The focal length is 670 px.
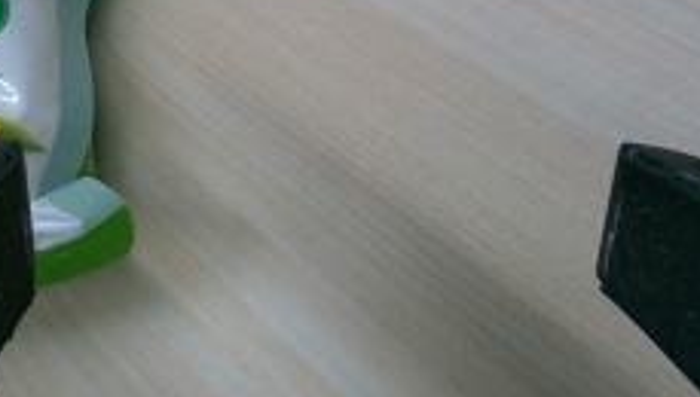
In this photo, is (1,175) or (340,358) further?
(340,358)

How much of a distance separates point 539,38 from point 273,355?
98 mm

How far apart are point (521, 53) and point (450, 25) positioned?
18mm

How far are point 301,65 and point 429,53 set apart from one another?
0.110 feet

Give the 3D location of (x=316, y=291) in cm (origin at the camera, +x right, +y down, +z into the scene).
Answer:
(-0.9, 2.2, 16.2)

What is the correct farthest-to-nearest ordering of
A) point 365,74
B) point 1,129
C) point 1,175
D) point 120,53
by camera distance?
point 120,53
point 365,74
point 1,129
point 1,175

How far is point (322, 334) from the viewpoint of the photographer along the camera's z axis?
160mm

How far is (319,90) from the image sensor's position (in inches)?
6.79

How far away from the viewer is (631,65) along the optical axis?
15.5 centimetres

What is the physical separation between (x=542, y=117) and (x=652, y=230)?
2.76 inches

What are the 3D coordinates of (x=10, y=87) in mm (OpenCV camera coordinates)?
(-81, -26, 148)

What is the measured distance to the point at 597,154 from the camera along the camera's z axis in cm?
15.3

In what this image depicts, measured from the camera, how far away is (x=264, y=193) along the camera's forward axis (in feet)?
0.559

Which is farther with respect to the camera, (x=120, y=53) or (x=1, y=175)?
(x=120, y=53)

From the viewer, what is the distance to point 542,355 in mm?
148

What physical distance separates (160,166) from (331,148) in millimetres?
49

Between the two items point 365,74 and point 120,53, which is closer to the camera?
point 365,74

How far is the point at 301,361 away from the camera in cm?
16.0

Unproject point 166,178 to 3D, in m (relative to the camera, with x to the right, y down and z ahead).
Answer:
(-0.051, -0.005, 0.178)

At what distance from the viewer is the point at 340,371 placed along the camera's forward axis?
0.516ft

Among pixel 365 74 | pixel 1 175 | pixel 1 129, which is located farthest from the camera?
pixel 365 74

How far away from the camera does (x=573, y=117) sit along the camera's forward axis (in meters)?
0.156

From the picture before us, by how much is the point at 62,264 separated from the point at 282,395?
2.38 inches
